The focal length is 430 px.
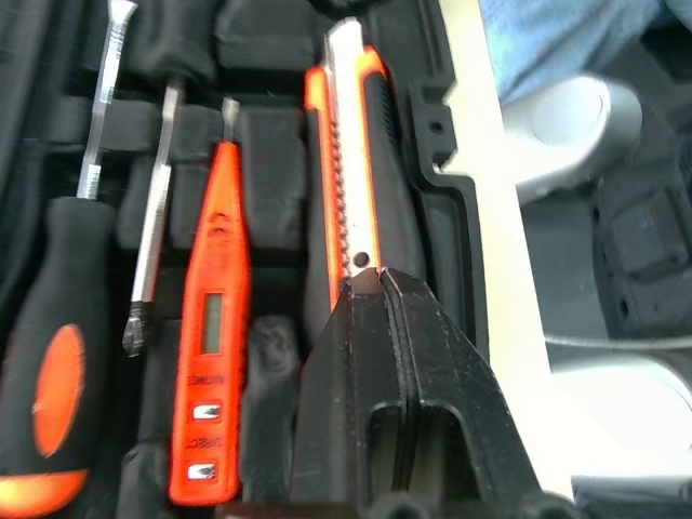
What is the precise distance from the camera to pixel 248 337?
0.12 meters

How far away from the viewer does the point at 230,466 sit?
4.19 inches

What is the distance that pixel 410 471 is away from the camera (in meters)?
0.06

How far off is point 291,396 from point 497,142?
134mm

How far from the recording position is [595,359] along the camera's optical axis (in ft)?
1.00

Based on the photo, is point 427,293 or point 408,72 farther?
point 408,72

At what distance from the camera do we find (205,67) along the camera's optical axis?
5.85 inches

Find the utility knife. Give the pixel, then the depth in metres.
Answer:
(343, 162), 0.138 metres

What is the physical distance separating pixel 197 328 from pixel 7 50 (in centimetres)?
11.2

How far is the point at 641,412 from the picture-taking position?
0.875ft

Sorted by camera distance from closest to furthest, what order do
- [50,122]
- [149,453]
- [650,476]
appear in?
1. [149,453]
2. [50,122]
3. [650,476]

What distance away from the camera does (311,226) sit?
13.4cm

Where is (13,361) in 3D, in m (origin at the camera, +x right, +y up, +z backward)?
(-0.084, -0.025, -0.106)

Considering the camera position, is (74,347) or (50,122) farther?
(50,122)

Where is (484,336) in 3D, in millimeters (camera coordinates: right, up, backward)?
(39, -21, -120)

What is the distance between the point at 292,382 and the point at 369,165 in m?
0.07

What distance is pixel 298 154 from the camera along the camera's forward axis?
0.14m

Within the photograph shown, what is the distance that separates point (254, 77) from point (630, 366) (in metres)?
0.29
